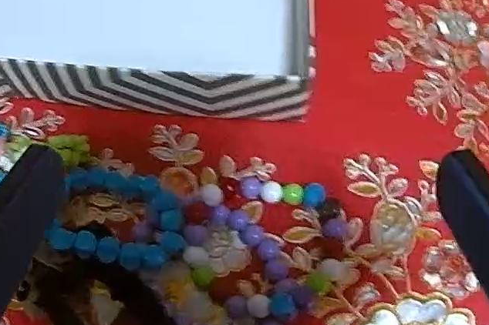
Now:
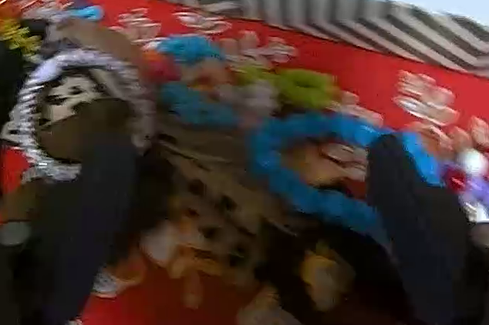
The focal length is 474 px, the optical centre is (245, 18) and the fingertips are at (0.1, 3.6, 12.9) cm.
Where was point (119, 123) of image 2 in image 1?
out of view
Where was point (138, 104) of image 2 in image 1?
out of view
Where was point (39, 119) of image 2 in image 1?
out of view
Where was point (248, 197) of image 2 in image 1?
[28, 243]
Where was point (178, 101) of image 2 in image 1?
out of view
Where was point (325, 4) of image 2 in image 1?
[70, 78]
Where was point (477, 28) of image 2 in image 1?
[192, 78]
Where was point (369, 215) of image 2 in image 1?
[118, 247]
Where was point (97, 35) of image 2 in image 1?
out of view
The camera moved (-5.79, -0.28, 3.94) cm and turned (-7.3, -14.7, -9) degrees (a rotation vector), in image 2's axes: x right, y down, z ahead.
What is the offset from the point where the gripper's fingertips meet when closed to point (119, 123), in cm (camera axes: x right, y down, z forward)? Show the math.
Same point in image 1: out of view, so can't triangulate
Depth by eye ≈ 17.1 cm
Right of the camera ≈ -4.8 cm
Down from the camera ≈ 4.0 cm
Offset = (right, down, depth) − fingertips = (-4.8, 4.0, 17.1) − (0.1, 3.6, 12.9) = (-4.9, 0.4, 4.2) cm
Would closing now pinch that exact spot? no
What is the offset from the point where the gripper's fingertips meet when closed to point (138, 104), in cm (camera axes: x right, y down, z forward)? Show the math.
Same point in image 1: out of view, so can't triangulate
Depth by eye ≈ 16.7 cm
Right of the camera = (x − centre x) × depth ÷ focal length = (138 − 245) × 16.7 ÷ 474 = -3.8 cm
Down from the camera = (y − centre y) × depth ÷ focal length = (104 − 18) × 16.7 ÷ 474 = 3.0 cm
Offset = (right, down, depth) − fingertips = (-3.8, 3.0, 16.7) − (0.1, 3.6, 12.9) = (-3.9, -0.6, 3.8) cm
Would closing now pinch that exact spot? no
